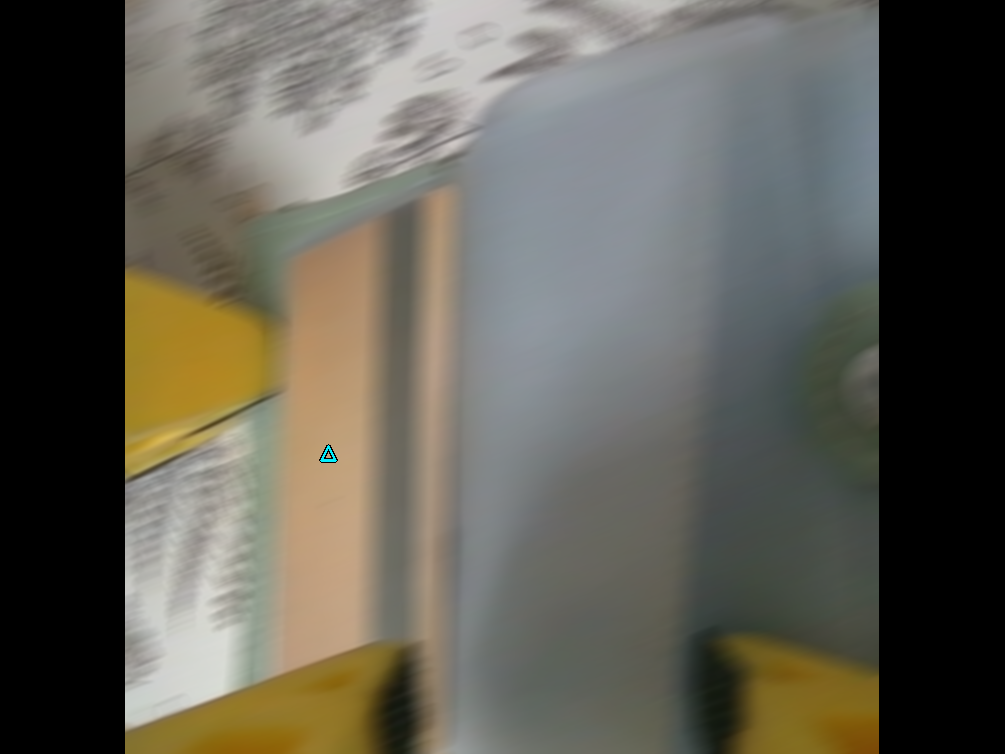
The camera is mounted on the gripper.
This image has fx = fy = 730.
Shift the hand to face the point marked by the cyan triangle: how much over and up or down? Left by 4.1 cm, up by 0.7 cm
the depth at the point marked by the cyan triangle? 13.1 cm
